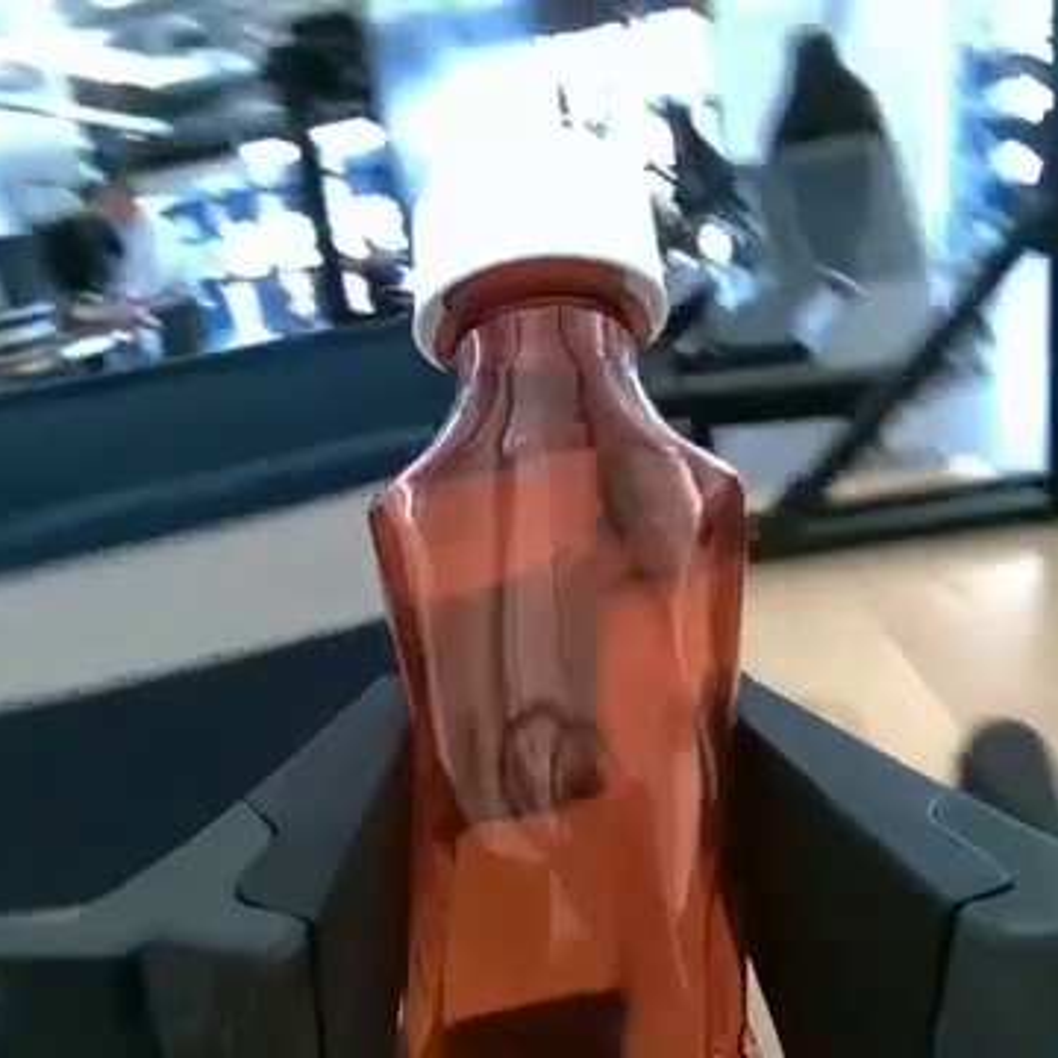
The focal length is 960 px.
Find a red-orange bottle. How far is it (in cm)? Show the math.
Location: (556, 527)
Endpoints: (386, 593), (739, 593)
Apparent span = 739 − 386 = 353 px
True span ≈ 3.2 cm
Distance = focal length × true span / apparent span = 960 × 3.2 / 353 = 8.7 cm
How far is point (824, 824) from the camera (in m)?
0.075
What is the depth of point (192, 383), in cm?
45.5
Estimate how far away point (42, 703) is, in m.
0.220
